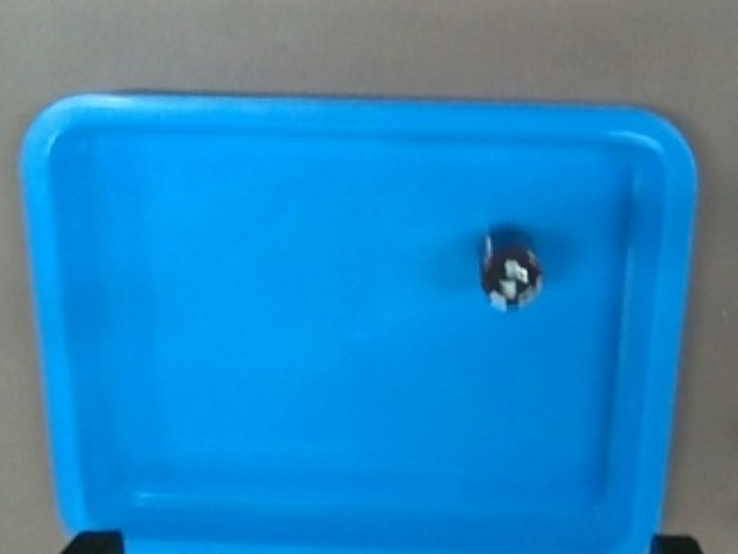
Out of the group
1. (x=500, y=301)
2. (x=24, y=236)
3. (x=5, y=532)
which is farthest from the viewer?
(x=5, y=532)

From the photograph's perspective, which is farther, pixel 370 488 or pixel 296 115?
pixel 370 488

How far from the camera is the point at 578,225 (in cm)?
45.4

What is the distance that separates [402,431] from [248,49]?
0.724ft

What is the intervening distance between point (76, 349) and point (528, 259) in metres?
0.242

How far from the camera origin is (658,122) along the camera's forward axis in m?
0.411

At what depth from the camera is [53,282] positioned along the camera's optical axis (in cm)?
46.5

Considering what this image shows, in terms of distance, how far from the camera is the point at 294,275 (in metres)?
0.476

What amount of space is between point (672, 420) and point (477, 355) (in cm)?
11.6

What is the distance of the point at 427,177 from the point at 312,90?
2.85 inches

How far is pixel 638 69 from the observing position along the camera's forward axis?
43.1 centimetres

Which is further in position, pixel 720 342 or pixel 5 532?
pixel 5 532

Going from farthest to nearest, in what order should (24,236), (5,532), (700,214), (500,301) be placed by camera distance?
(5,532) → (24,236) → (700,214) → (500,301)

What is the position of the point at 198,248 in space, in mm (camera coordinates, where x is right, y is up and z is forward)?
(-89, 15, 476)

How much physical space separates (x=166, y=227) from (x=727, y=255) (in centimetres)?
29.5

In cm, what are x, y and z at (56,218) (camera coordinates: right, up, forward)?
(-15.5, 3.0, 45.7)

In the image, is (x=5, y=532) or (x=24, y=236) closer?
(x=24, y=236)

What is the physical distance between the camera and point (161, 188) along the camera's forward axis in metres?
0.468

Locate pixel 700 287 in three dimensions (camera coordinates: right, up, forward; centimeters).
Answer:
(17.7, -0.5, 46.1)

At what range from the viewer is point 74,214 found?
0.467m

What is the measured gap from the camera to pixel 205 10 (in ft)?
1.447

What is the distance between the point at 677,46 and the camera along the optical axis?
42.6 cm

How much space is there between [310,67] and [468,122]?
87mm
